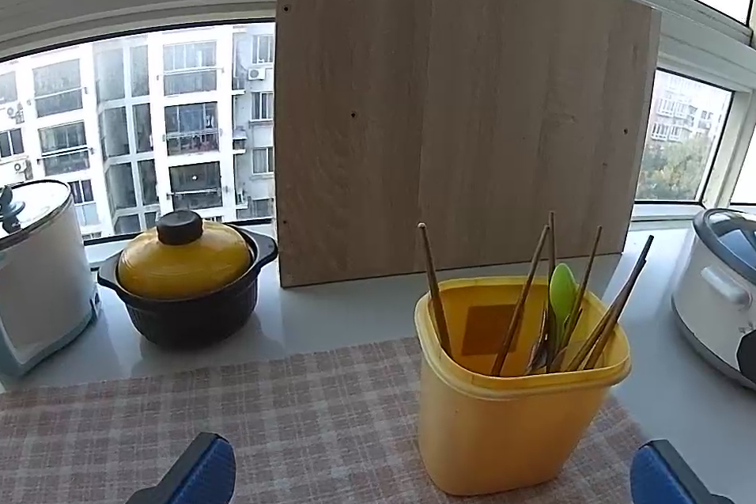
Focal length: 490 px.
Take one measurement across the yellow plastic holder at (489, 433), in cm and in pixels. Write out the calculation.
Physical size ≈ 16.6 cm
Opposite edges: (520, 278), (526, 486)
Size in pixels = √((526 - 520)² + (486 - 278)²) = 208 px
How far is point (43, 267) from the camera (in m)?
0.377
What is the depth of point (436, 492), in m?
0.369
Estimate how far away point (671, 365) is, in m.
0.538
